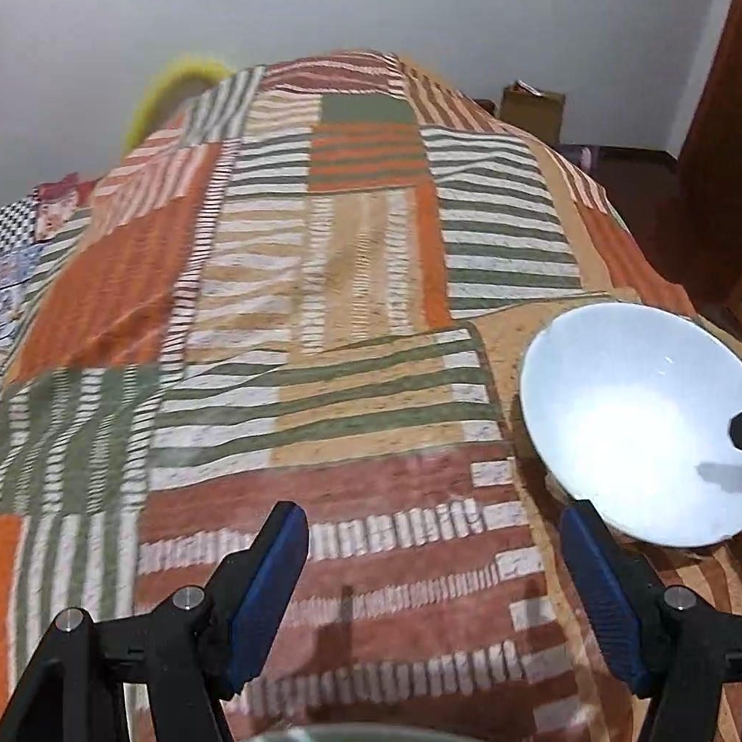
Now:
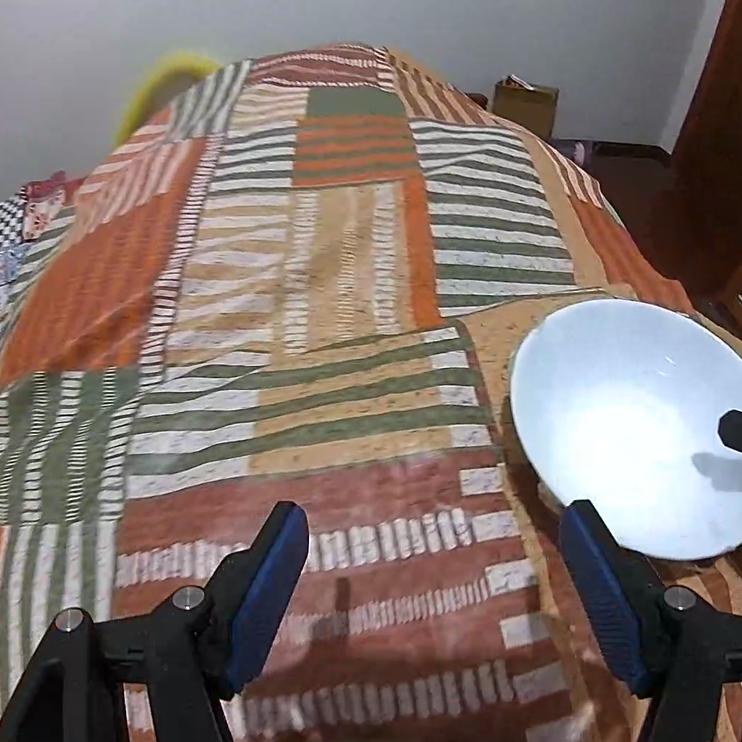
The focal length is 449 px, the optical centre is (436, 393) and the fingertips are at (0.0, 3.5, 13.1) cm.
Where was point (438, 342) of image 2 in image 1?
[450, 343]
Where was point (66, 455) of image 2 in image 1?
[88, 448]
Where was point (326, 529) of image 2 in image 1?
[344, 518]
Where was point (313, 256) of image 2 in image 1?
[329, 260]
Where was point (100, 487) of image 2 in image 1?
[122, 480]
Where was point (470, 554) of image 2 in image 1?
[481, 542]
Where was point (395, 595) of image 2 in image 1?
[410, 581]
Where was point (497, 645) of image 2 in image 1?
[507, 627]
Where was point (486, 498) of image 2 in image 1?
[497, 490]
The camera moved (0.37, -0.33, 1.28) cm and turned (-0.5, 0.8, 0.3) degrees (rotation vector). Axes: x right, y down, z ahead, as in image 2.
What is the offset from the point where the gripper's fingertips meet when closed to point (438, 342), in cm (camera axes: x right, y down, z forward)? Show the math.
Same point in image 1: (450, 343)
Lens distortion: small
Without the rotation = (450, 343) rotated by (0.5, -0.8, -0.3) degrees = (443, 339)
Parallax in x = 443 - 438 = 5 px, too small to triangulate
Depth ≈ 26.1 cm
Right of the camera = (x - centre x) · depth / focal length = (438 - 436) · 26.1 / 449 = 0.1 cm
Down from the camera = (y - centre y) · depth / focal length = (342 - 393) · 26.1 / 449 = -3.0 cm
Offset = (right, down, depth) - fingertips = (0.1, -3.0, 26.1) - (0.0, 3.5, 13.1) = (0.1, -6.5, 13.0) cm
Would closing now pinch that exact spot? no
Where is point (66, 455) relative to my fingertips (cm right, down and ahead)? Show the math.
Same point in image 1: (88, 448)
Lens distortion: too large to triangulate
Depth ≈ 20.0 cm
Right of the camera ≈ -22.3 cm
Down from the camera ≈ 3.7 cm
Offset = (right, down, depth) - fingertips = (-22.3, 3.7, 20.0) - (0.0, 3.5, 13.1) = (-22.3, 0.2, 6.9) cm
Would closing now pinch that exact spot? no
